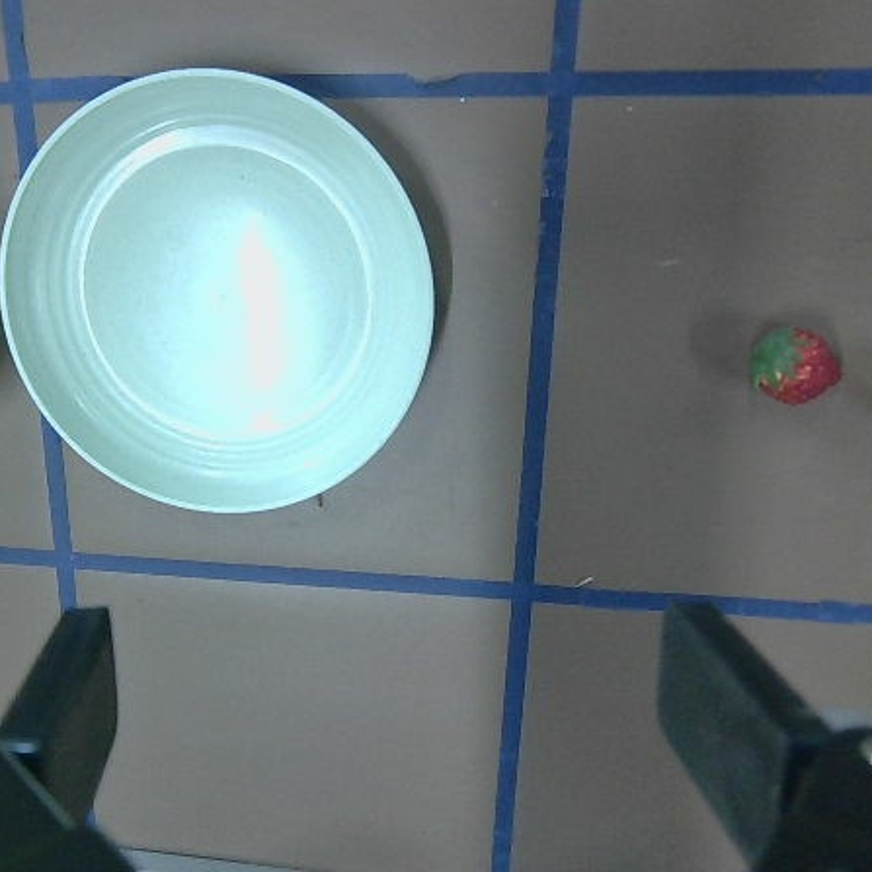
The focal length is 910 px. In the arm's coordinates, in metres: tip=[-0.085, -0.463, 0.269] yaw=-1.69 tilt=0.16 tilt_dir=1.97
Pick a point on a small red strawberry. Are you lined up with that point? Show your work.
Small red strawberry: at (796, 365)
Where the gripper would land: (436, 329)
Error right in the image ≈ 0.147 m
Error up in the image ≈ -0.013 m
Image right, in the arm's axes = (cos(yaw), sin(yaw)) = (cos(-1.69), sin(-1.69)) = (-0.119, -0.993)
Image up, in the arm's axes = (-sin(yaw), cos(yaw)) = (0.993, -0.119)
Move = error right × image right + error up × image up = 0.147 × (-0.119, -0.993) + (-0.013) × (0.993, -0.119) = (-0.030, -0.144) m
New position = tip + move = (-0.085, -0.463) + (-0.030, -0.144) = (-0.115, -0.607) m
Distance to move = √((-0.030)² + (-0.144)²) = 0.147 m
Lined up (within 0.02 m)? 0.147 ≥ 0.02, so no
